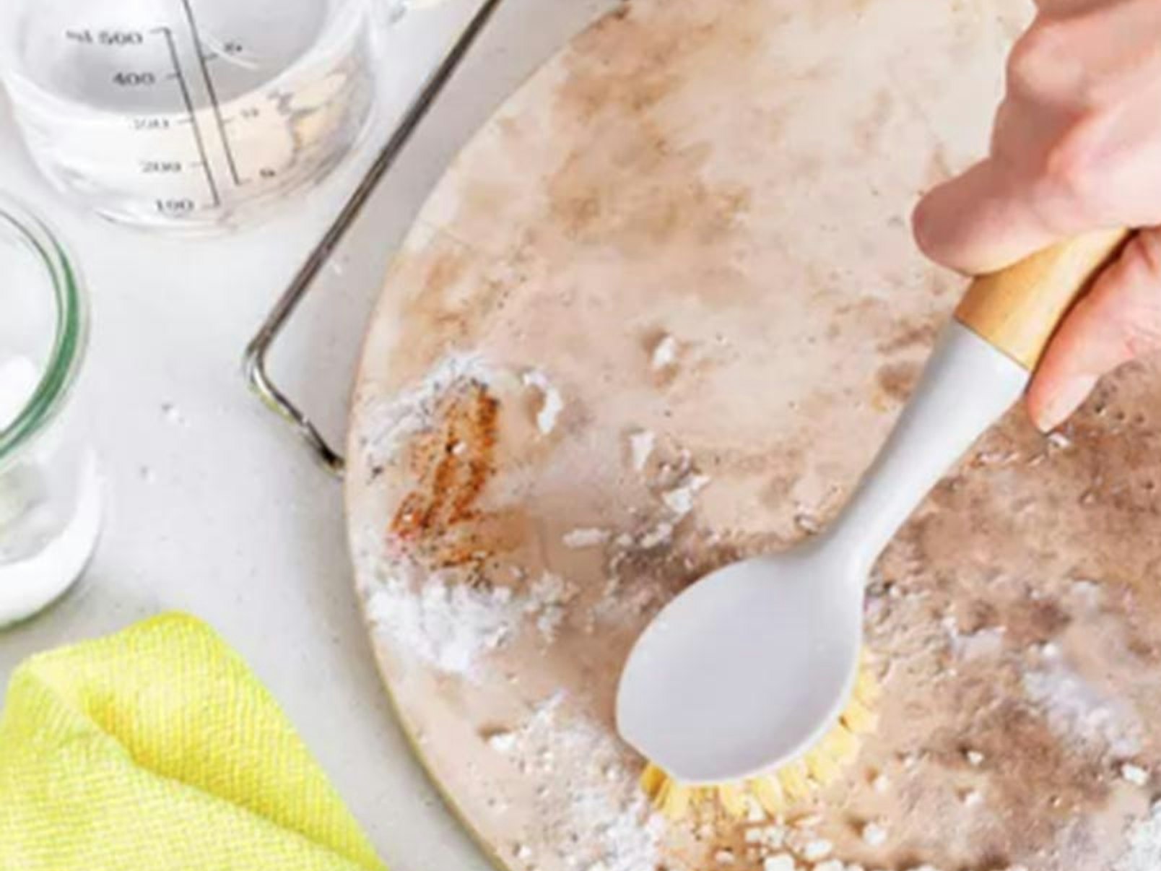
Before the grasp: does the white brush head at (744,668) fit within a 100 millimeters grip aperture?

yes

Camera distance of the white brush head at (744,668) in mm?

~893 millimeters

